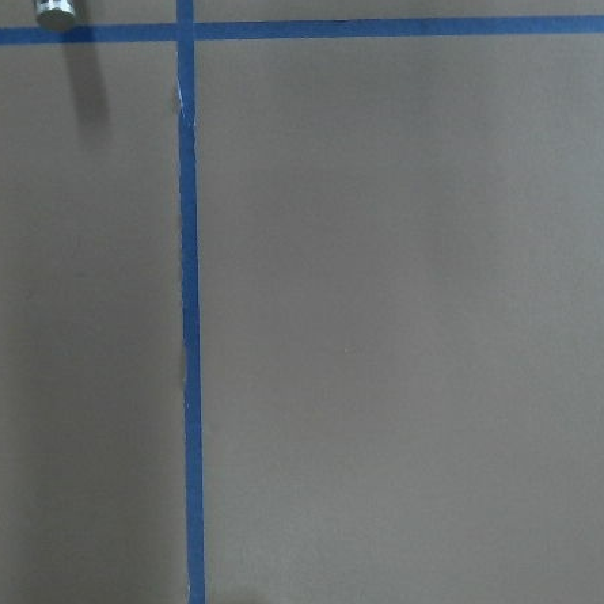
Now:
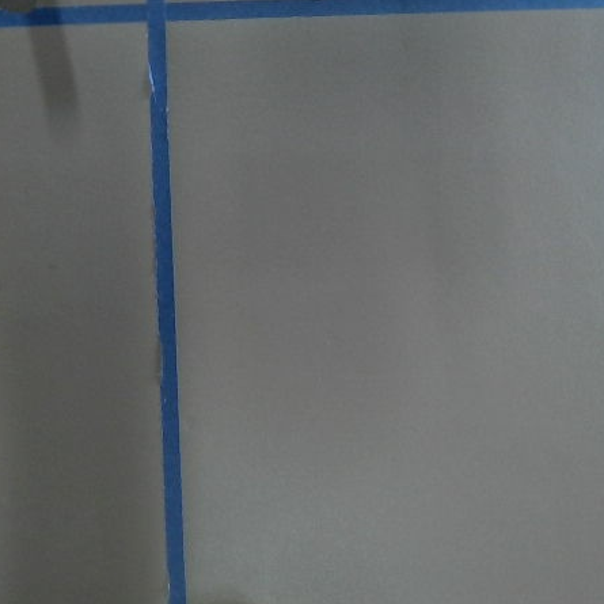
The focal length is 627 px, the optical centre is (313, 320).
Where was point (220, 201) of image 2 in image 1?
[244, 213]
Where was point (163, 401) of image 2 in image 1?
[186, 405]
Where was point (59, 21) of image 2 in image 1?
[91, 38]
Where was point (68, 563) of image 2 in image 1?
[91, 563]
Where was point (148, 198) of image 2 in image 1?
[175, 210]
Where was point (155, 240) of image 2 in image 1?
[181, 250]
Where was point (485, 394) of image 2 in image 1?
[498, 403]
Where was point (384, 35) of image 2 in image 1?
[405, 56]
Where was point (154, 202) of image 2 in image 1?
[180, 214]
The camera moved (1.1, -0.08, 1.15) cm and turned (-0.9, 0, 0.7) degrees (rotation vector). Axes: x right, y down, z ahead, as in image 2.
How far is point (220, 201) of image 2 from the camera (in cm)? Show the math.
Same point in image 1: (244, 213)
Lens distortion: small
With the camera's turn undone = (244, 213) rotated by (0.9, 0, -0.7) degrees = (242, 204)
Disparity in x = 242 - 220 = 22 px
Pixels from centre = 242 - 313 = -71 px
Depth = (focal length * move right - pixels from centre * move ahead) / disparity = (627 * 1.1 - (-71) * 1.15) / 22 = (689.7 - (-81.65)) / 22 = 771.35 / 22 = 35.1 cm
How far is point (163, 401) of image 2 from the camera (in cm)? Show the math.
Same point in image 1: (186, 405)
Lens distortion: small
With the camera's turn undone = (186, 405) rotated by (0.9, 0, -0.7) degrees = (187, 397)
Disparity in x = 187 - 163 = 24 px
Pixels from centre = 187 - 313 = -126 px
Depth = (focal length * move right - pixels from centre * move ahead) / disparity = (627 * 1.1 - (-126) * 1.15) / 24 = (689.7 - (-144.9)) / 24 = 834.6 / 24 = 34.8 cm
